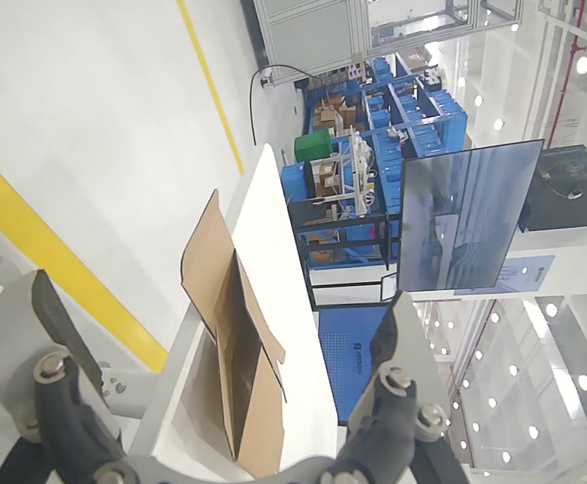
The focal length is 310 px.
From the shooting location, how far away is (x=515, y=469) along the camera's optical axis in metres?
5.309

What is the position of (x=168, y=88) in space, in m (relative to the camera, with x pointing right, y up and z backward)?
(-0.539, 0.669, -1.341)

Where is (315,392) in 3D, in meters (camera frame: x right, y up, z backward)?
(0.050, -0.315, -0.641)

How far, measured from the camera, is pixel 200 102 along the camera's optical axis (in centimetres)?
165.3

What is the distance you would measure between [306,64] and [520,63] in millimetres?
4361

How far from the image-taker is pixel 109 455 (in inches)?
2.30

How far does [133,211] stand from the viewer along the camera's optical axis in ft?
3.325

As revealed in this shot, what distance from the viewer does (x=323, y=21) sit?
274.2 centimetres

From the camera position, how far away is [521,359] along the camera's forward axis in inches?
216.39

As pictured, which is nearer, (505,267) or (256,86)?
(256,86)

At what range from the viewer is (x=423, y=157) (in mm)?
2196

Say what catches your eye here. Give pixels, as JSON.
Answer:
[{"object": "carton", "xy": [237, 346]}]

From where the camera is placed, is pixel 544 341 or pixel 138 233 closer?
pixel 138 233

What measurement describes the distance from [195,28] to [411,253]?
218.1 cm

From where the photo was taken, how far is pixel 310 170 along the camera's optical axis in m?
3.591

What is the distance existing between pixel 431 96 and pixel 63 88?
5131mm

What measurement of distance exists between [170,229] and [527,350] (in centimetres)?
623.3

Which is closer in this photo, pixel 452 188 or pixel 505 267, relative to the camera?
pixel 452 188
